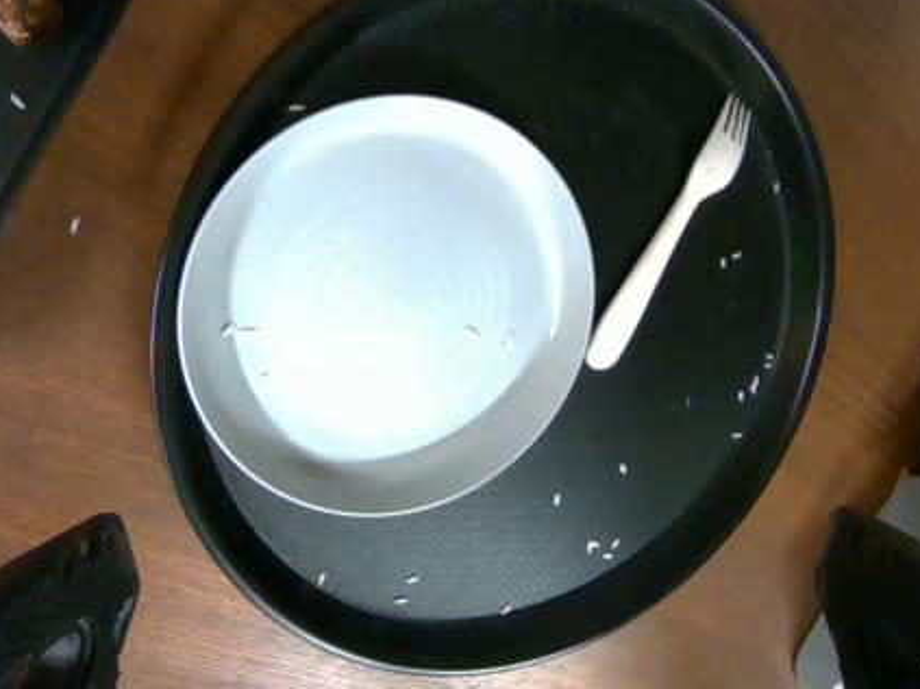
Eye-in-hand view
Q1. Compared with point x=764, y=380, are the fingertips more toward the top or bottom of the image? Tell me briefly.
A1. The fingertips are nearer the bottom of the image than point x=764, y=380.

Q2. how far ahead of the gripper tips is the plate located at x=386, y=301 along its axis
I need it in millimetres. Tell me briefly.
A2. 218 millimetres forward.

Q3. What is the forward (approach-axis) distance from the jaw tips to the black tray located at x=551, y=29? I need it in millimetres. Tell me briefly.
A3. Around 276 millimetres to go.

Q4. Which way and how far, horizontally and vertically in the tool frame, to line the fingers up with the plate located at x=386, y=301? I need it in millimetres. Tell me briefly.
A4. Go 45 millimetres left and 70 millimetres down.

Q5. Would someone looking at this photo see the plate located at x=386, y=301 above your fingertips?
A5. Yes.

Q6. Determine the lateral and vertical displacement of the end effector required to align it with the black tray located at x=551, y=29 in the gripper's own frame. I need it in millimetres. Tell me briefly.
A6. It's 30 millimetres right and 41 millimetres up.

